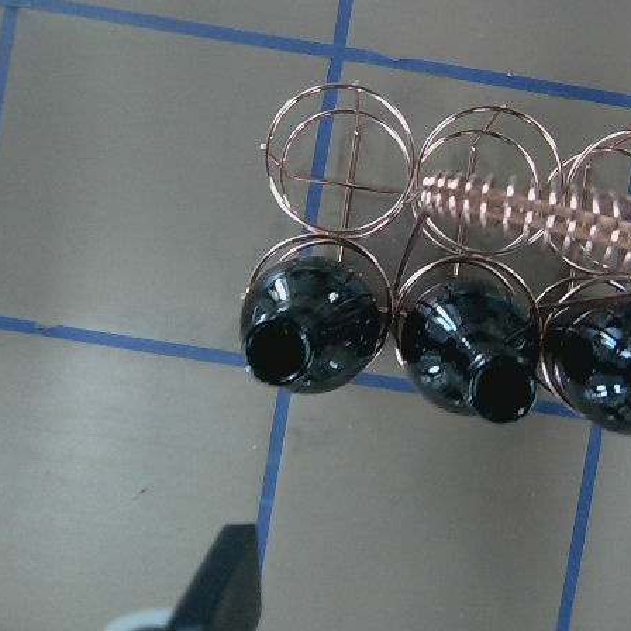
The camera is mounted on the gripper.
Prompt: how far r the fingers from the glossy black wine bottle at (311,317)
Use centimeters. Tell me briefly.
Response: roughly 11 cm

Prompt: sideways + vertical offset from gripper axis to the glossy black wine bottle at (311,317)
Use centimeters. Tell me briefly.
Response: You'd move 5 cm to the left and 4 cm up.

